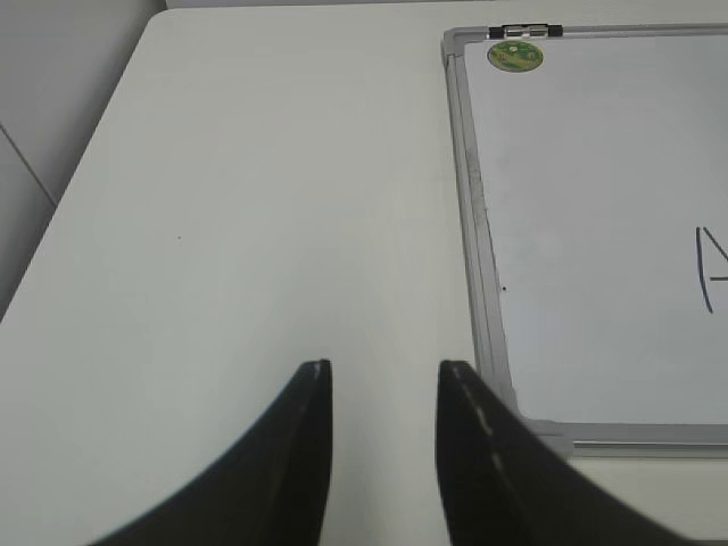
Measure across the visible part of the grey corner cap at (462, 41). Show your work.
Real size ≈ 4.3 cm
Edge pixels: (443, 42), (483, 40)
Size in the image = sqrt((483 - 443)^2 + (42 - 40)^2) = 40 px
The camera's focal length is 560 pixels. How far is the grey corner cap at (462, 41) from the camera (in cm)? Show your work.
Depth = focal length * real size / size in the image = 560 * 4.3 / 40 = 60.2 cm
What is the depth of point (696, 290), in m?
0.40
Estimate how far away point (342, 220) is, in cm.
46.0
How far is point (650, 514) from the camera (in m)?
0.31
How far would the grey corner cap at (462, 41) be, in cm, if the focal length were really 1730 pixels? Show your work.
Depth = focal length * real size / size in the image = 1730 * 4.3 / 40 = 186.0 cm
